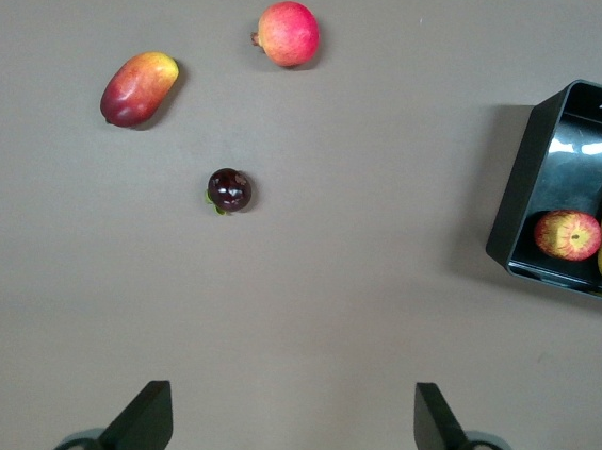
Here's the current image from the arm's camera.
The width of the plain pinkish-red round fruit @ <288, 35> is 3 inches.
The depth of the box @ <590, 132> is 23 inches.
